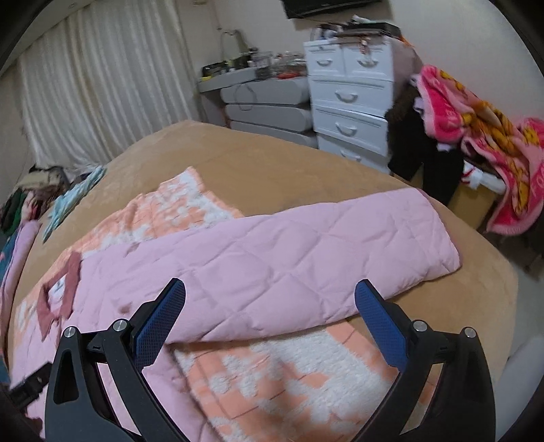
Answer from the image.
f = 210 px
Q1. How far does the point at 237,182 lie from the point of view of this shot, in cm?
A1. 42.3

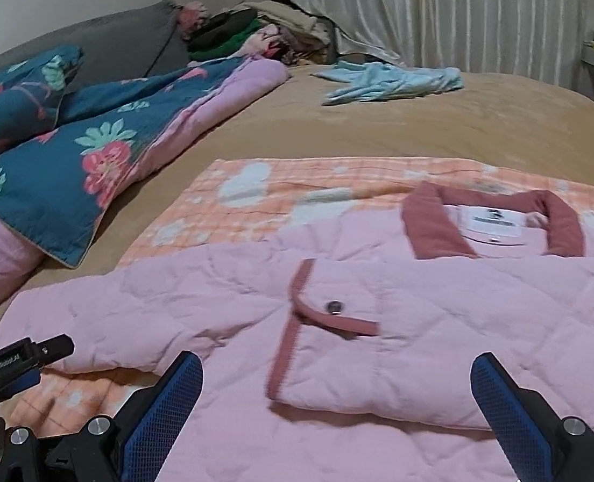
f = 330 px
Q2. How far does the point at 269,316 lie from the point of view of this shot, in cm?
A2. 29.7

